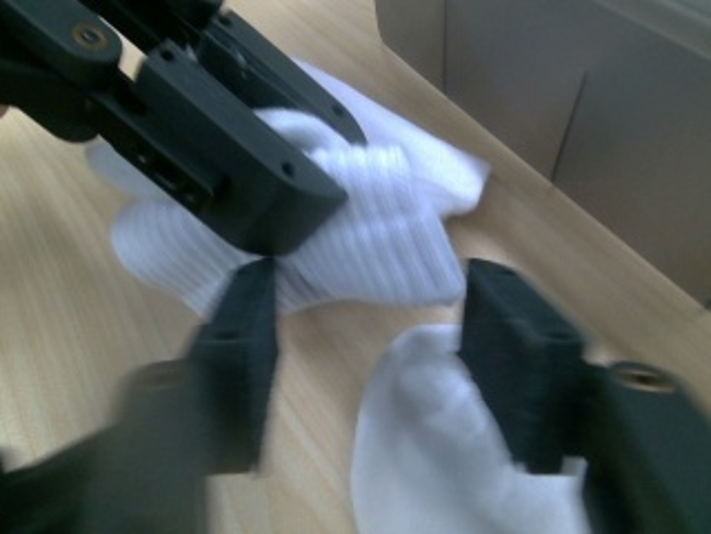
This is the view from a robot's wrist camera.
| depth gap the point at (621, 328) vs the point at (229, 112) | 7.7 cm |
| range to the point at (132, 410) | 6.0 cm |
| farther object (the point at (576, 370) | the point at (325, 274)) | the point at (325, 274) |
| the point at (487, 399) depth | 9.1 cm |
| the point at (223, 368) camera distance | 7.0 cm |
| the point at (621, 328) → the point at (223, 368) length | 12.1 cm |
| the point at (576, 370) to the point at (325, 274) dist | 6.5 cm |
